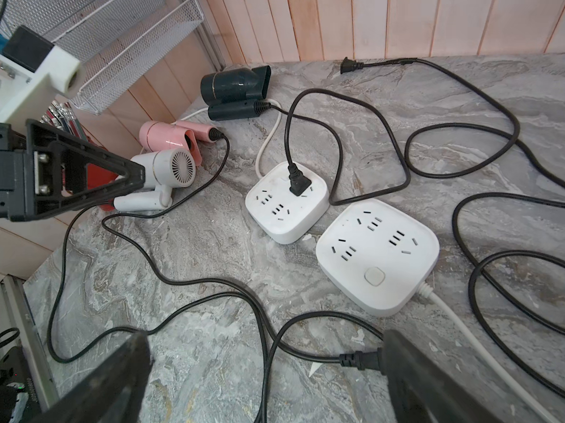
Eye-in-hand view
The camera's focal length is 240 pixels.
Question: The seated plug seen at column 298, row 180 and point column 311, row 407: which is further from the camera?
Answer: The seated plug seen at column 298, row 180

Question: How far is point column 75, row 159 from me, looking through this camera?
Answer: 20.0 cm

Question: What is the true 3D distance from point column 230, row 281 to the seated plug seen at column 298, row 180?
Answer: 14.8 cm

